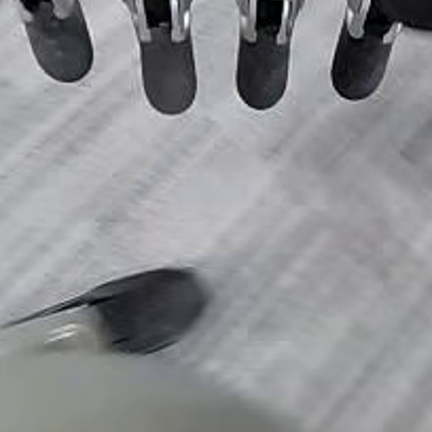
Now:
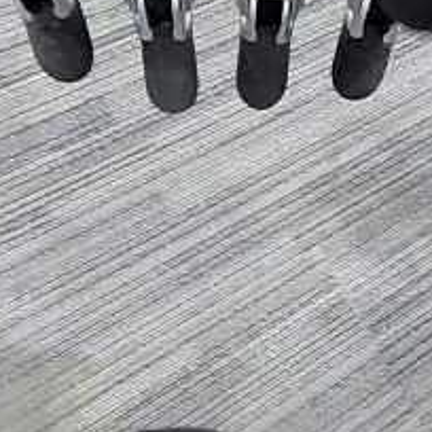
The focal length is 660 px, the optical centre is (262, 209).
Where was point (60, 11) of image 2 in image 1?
on the gripper
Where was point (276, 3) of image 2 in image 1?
on the gripper
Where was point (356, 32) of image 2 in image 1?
on the gripper
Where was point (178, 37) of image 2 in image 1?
on the gripper
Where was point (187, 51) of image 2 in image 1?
on the gripper
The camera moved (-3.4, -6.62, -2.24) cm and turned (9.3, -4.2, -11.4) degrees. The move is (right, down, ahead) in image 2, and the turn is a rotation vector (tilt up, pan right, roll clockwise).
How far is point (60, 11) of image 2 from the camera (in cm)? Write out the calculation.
Match in image 1: it moves with the camera, so can't triangulate
Estimated depth ≈ 14.8 cm
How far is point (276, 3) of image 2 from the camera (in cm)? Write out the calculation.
Match in image 1: it moves with the camera, so can't triangulate
Estimated depth ≈ 17.0 cm
